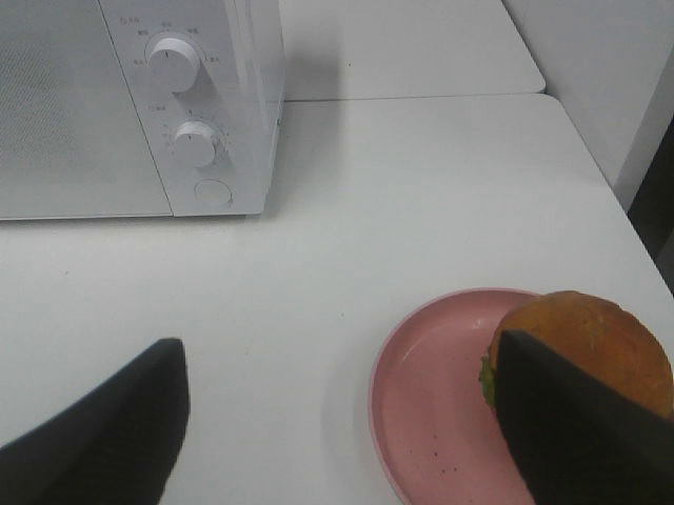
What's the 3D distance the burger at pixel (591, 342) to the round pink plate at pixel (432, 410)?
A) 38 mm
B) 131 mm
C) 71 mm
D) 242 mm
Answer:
B
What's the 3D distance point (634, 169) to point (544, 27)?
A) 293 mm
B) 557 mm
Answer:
A
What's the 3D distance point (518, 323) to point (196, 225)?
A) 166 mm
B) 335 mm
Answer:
B
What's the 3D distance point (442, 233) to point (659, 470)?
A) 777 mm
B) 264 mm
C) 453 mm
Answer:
C
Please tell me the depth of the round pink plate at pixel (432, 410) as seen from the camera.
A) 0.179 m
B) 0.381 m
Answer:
B
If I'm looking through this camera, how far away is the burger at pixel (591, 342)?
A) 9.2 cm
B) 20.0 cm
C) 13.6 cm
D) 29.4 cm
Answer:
D
